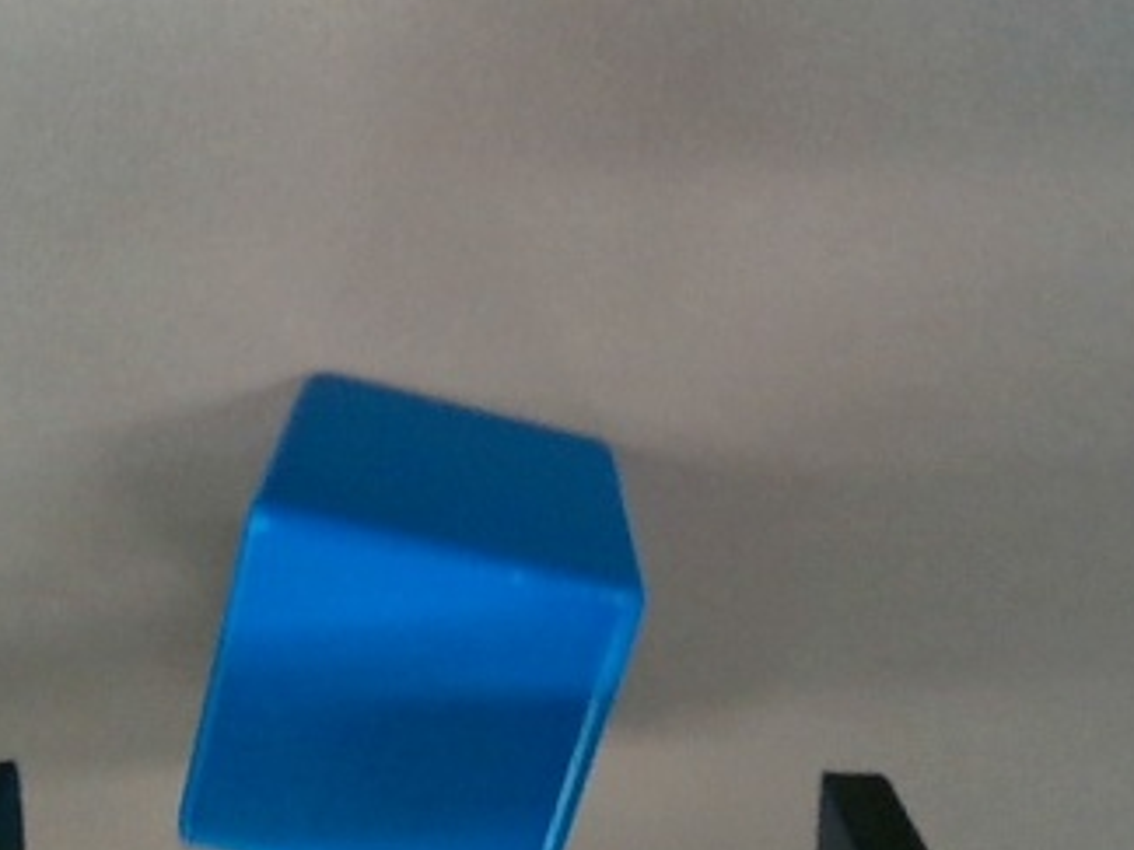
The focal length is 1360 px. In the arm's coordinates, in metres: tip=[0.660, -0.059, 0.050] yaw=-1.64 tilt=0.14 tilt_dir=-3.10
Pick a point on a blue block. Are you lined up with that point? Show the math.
Blue block: at (432, 613)
Where the gripper would land: (436, 768)
Error right in the image ≈ 0.000 m
Error up in the image ≈ 0.022 m
Image right, in the arm's axes = (cos(yaw), sin(yaw)) = (cos(-1.64), sin(-1.64)) = (-0.069, -0.998)
Image up, in the arm's axes = (-sin(yaw), cos(yaw)) = (0.998, -0.069)
Move = error right × image right + error up × image up = 0.000 × (-0.069, -0.998) + 0.022 × (0.998, -0.069) = (0.022, -0.002) m
Target = tip + move = (0.660, -0.059) + (0.022, -0.002) = (0.682, -0.061) m
Length of the move = √(0.022² + (-0.002)²) = 0.022 m
Lined up (within 0.02 m)? 0.022 ≥ 0.02, so no
